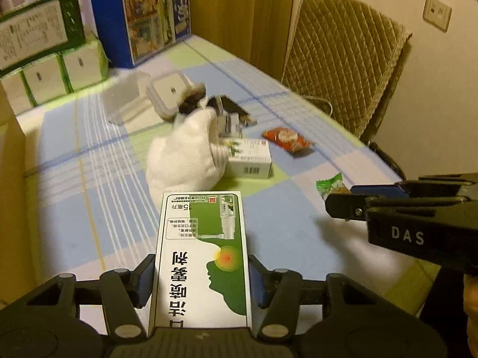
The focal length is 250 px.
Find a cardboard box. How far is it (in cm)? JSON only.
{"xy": [250, 160], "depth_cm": 26.9}
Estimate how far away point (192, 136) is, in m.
0.227
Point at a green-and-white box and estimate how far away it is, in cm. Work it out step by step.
Location: (202, 278)
Edge pixels: (155, 262), (247, 258)
Span in pixels = √((247 − 155)² + (262 − 258)²) = 92 px
Physical span ≈ 5.2 cm
Distance = focal length × physical span / span in pixels = 250 × 5.2 / 92 = 14.1 cm
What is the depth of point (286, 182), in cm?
28.4
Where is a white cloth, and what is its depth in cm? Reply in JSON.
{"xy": [189, 160], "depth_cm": 22.4}
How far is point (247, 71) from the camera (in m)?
0.479
